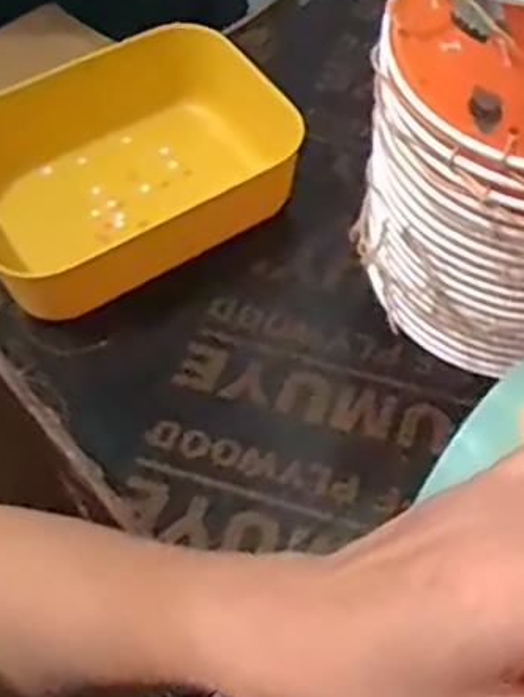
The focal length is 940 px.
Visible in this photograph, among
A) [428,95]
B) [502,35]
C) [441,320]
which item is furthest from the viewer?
[441,320]

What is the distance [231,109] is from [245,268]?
0.130 metres

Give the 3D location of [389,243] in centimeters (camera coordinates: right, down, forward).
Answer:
(6.7, -5.6, 49.1)

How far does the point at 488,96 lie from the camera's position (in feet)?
1.168

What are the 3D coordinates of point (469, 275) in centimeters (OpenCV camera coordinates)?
(9.9, -3.5, 44.3)

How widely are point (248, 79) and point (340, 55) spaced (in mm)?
69

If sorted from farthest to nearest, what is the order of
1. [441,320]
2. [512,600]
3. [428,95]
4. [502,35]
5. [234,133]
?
[234,133] → [441,320] → [428,95] → [502,35] → [512,600]

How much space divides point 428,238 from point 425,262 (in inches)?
0.52

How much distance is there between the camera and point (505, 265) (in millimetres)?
422

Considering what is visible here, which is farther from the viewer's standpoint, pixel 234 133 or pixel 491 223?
pixel 234 133

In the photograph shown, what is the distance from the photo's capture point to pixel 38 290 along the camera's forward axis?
0.496 m

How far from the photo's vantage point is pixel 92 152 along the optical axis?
2.000 ft

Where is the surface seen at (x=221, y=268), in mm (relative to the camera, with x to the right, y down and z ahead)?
(-23, -48, 557)

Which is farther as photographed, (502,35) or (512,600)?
(502,35)

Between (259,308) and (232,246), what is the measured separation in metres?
0.049

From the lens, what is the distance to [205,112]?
621mm

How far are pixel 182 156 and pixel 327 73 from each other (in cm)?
11.7

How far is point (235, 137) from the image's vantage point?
616mm

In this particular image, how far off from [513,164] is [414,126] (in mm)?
54

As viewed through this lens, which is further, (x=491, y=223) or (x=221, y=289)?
(x=221, y=289)

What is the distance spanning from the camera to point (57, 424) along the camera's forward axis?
49.9cm

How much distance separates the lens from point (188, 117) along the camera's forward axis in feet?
2.026

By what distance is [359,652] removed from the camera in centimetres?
28.3
